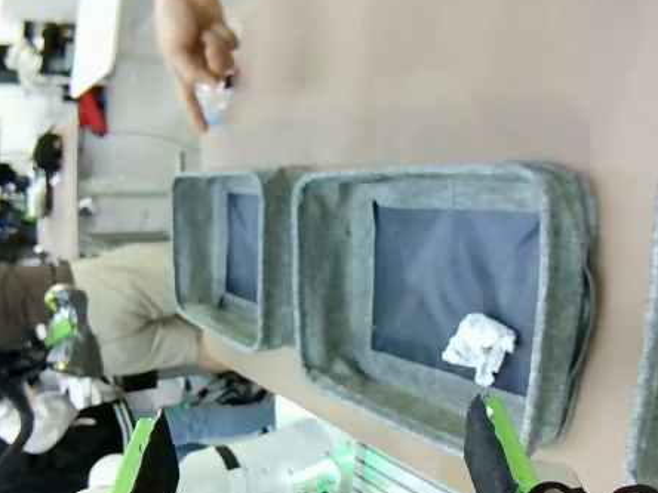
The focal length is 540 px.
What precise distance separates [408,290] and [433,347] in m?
0.062

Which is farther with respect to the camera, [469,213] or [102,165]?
[102,165]

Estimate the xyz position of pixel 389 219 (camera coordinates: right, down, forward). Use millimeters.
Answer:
(61, -27, 553)

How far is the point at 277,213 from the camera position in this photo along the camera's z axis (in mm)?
617

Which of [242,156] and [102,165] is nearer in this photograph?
[242,156]

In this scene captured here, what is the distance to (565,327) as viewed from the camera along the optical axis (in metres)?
0.364

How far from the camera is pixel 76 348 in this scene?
582 millimetres

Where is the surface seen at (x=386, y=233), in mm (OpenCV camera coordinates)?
(59, -14, 557)

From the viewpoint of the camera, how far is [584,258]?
0.364m

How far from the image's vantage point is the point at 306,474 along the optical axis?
2.764 feet

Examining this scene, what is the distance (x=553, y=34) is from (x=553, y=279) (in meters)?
0.205

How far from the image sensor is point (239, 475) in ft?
2.596

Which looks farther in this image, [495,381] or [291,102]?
[291,102]

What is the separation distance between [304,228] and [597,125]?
0.995 ft

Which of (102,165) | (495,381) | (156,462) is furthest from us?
(102,165)

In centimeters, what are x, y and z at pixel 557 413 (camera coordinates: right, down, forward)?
(17.5, 12.4, 37.5)

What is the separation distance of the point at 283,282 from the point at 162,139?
3.001m

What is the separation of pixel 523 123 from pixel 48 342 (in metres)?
0.551

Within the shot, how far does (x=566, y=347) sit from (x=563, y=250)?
0.074 meters

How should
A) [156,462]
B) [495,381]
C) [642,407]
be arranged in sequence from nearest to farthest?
[156,462]
[642,407]
[495,381]

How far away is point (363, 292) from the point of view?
58.5 cm

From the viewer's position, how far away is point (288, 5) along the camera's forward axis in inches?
27.57

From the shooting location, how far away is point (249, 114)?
0.790 metres
